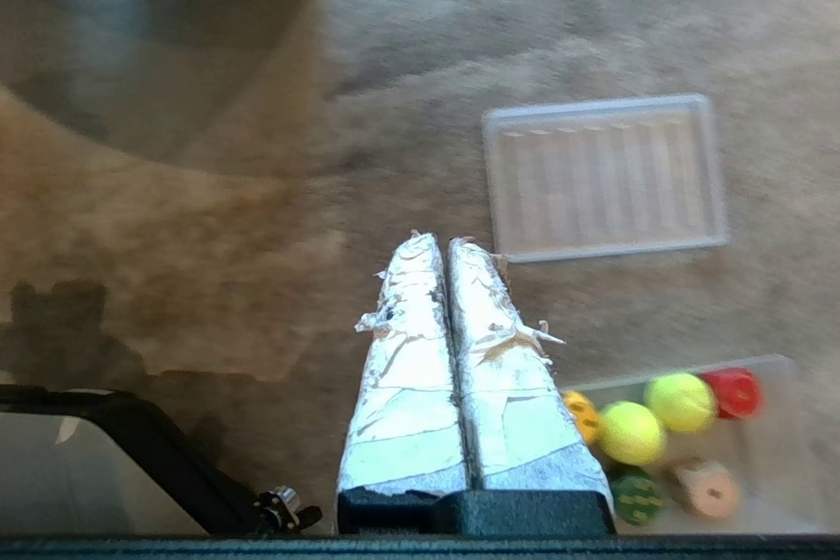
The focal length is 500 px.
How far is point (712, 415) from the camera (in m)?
0.533
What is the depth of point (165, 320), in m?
0.596
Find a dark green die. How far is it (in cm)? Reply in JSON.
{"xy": [635, 498], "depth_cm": 52.3}
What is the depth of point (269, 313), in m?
0.596
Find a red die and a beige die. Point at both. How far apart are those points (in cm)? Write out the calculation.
Red die: pixel (733, 392), depth ≈ 53.6 cm
Beige die: pixel (709, 490), depth ≈ 52.8 cm
Difference across the image ≈ 10.8 cm
Depth difference = 53.6 - 52.8 = 0.8 cm
Distance = √(difference across the image² + depth difference²) = √(10.8² + 0.8²) = 10.8 cm
